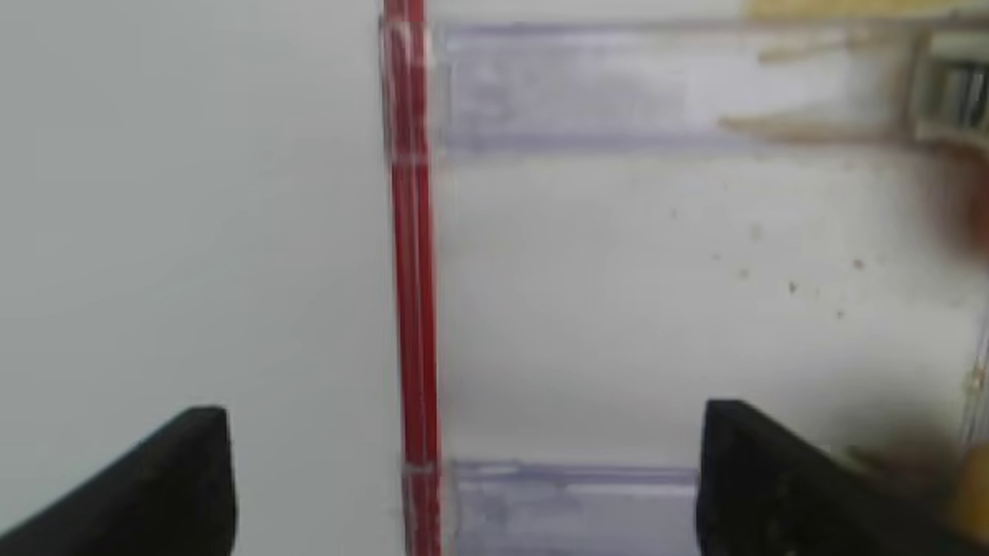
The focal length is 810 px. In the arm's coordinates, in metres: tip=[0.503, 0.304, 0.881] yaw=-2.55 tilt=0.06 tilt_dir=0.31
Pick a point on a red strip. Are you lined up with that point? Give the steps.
Red strip: pixel (409, 278)
Spot straight below the gripper: (485, 231)
Offset right in the picture: about -0.022 m
Offset up in the picture: about -0.014 m
Picture right, in the arm's axes = (cos(yaw), sin(yaw)) = (cos(-2.55), sin(-2.55)) = (-0.830, -0.558)
Picture up, in the arm's axes = (-sin(yaw), cos(yaw)) = (0.558, -0.830)
Move = offset right * picture right + offset up * picture up = -0.022 * (-0.830, -0.558) + (-0.014) * (0.558, -0.830) = (0.010, 0.024) m
New position = tip + move = (0.503, 0.304) + (0.010, 0.024) = (0.513, 0.328) m
Length of the move = sqrt(0.010^2 + 0.024^2) = 0.026 m
Lined up (within 0.02 m)? 0.026 >= 0.02, so no
